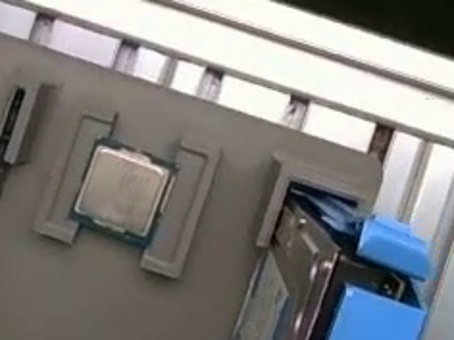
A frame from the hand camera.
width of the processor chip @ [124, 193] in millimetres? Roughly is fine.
35 millimeters.
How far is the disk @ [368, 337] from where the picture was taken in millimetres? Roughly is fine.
179 millimeters.
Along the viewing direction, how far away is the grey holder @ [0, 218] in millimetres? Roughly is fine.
332 millimeters.
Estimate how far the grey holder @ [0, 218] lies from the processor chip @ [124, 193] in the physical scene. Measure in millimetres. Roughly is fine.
58 millimeters.
